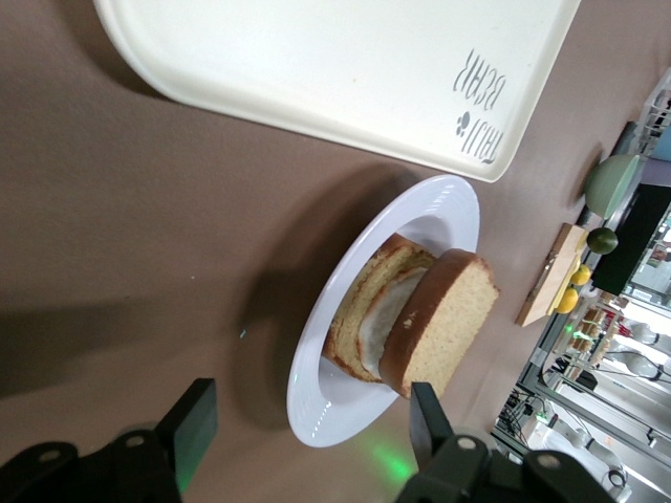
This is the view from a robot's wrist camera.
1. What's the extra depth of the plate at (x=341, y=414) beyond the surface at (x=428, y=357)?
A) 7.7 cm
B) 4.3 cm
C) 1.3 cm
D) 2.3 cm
B)
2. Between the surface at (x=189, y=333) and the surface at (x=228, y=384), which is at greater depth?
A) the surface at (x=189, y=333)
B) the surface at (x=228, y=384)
B)
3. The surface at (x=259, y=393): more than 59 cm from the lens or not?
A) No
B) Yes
A)
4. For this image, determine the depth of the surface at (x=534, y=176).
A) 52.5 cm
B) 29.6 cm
A)
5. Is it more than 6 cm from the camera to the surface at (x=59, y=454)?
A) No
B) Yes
B)
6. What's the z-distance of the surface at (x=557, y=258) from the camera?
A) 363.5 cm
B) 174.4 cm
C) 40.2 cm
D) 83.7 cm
D)
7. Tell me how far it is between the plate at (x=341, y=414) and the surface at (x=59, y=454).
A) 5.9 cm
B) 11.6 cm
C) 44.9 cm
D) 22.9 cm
D)
